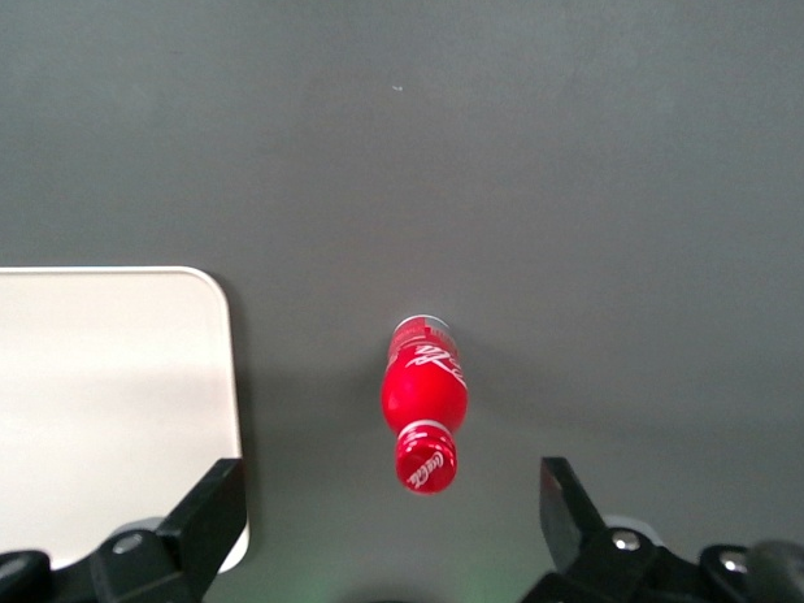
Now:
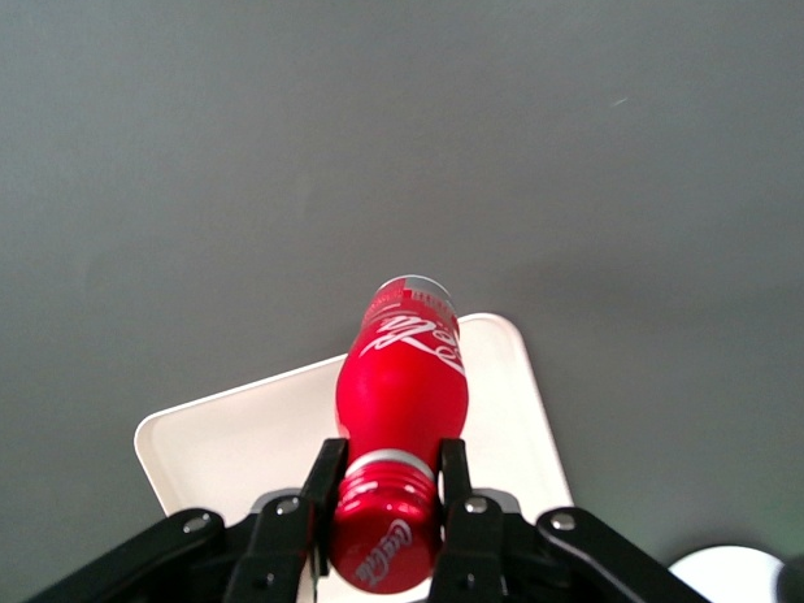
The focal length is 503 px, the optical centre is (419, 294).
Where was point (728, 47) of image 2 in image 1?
[534, 74]
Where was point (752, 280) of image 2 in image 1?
[507, 331]
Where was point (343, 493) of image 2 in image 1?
moved
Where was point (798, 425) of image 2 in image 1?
[520, 504]
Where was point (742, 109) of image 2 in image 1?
[535, 145]
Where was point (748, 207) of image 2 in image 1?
[520, 251]
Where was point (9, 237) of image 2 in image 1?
out of view
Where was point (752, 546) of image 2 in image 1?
out of view
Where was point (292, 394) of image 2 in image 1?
out of view
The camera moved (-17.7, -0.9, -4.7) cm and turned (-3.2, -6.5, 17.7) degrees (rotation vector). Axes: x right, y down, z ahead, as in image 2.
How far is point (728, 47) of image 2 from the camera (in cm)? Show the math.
Same point in image 1: (534, 74)
Lens distortion: small
Without the rotation = (534, 74) rotated by (3.2, 6.5, -17.7) degrees = (517, -1)
Parallax in x = 517 - 728 = -211 px
Pixels from centre = 517 - 419 = 98 px
Depth = (focal length * move right - pixels from centre * move ahead) / parallax = (503 * (-17.7) - 98 * (-4.7)) / (-211) = (-8903.1 - (-460.6)) / (-211) = -8442.5 / (-211) = 40.0 cm
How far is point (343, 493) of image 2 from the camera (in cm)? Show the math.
Same point in image 1: it moved, so can't triangulate
Estimated depth ≈ 12.5 cm
